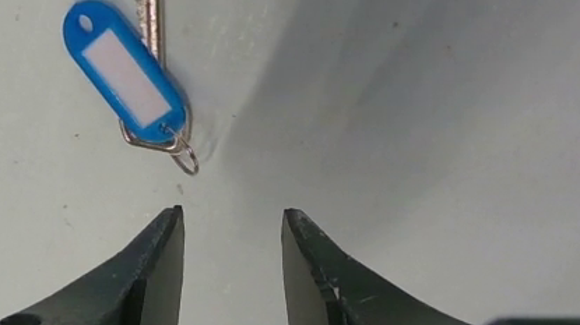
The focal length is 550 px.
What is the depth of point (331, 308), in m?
0.079
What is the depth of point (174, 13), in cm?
15.9
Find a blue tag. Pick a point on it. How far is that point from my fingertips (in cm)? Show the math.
Where the fingertips would meet: pixel (232, 215), depth ≈ 14.9 cm
Blue tag: pixel (105, 45), depth ≈ 16.6 cm
Ahead = object depth - fingertip depth = 16.6 - 14.9 = 1.7 cm
Right of the fingertips ≈ -3.9 cm
Down from the fingertips ≈ -5.0 cm
Total distance = √(ahead² + right² + down²) = √(1.7² + (-3.9)² + (-5.0)²) = 6.6 cm
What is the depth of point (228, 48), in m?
0.160
